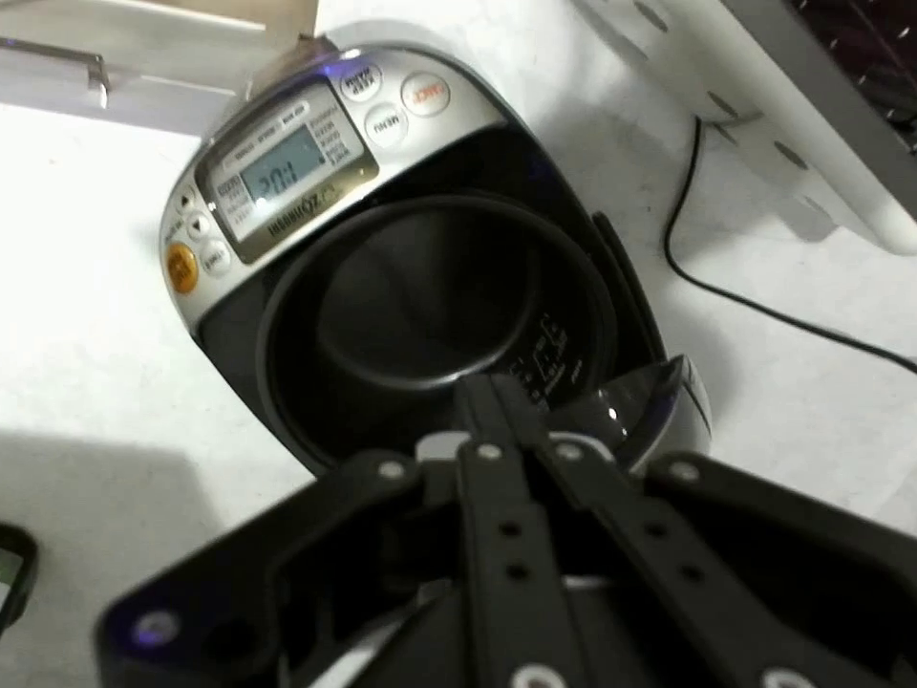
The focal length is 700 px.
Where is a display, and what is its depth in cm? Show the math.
Position in the image: (291, 159)
Endpoints: (248, 191), (315, 142)
Span in the image = sqrt((315 - 248)^2 + (191 - 142)^2) = 83 px
Real span ≈ 4.2 cm
Depth = focal length * real span / span in the image = 700 * 4.2 / 83 = 35.4 cm
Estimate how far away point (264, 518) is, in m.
0.107
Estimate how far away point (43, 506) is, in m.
0.672
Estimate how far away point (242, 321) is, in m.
0.381
